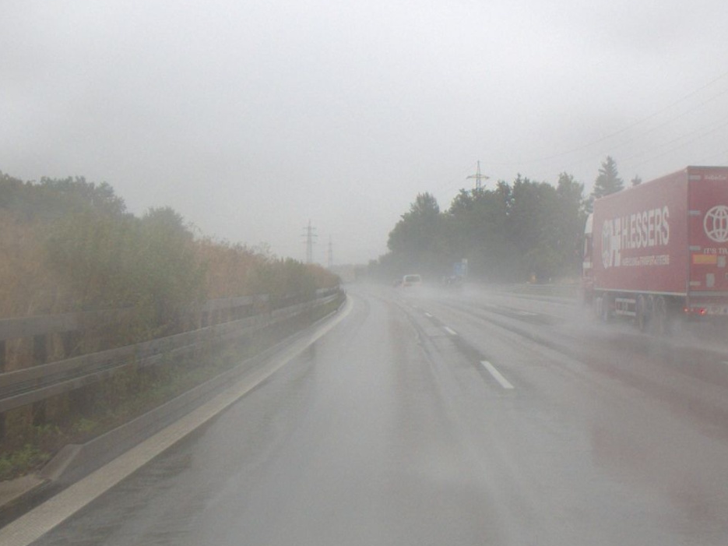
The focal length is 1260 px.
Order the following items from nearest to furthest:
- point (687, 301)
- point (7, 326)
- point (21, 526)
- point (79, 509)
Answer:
point (21, 526), point (79, 509), point (7, 326), point (687, 301)

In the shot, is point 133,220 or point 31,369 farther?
point 133,220

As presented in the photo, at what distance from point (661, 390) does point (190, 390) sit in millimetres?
14803

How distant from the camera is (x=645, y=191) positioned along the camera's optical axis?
28.5 meters

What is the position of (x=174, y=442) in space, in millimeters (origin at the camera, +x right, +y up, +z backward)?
(-1800, -1530, -12059)

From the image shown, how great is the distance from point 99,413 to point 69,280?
142cm

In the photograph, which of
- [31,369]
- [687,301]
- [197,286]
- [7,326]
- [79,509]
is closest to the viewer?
[79,509]

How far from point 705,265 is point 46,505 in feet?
72.4

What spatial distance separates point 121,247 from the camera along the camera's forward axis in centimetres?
1444

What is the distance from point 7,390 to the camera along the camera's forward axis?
34.2 ft

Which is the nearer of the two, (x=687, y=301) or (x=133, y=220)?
(x=133, y=220)

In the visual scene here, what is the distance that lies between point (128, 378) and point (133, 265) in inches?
85.0

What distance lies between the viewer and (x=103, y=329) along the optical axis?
48.3 ft

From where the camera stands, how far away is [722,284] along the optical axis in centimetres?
2817

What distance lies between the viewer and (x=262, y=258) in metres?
37.3

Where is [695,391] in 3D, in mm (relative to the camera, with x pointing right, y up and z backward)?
(7569, -2568, -28296)

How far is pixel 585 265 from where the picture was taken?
1135 inches

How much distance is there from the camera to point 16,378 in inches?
409

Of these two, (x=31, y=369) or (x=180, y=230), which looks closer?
(x=31, y=369)

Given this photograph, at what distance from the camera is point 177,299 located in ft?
55.4

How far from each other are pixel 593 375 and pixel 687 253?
3417 millimetres

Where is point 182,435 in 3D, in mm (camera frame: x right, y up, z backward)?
(-1790, -1539, -12584)

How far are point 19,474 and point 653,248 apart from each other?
20.9m
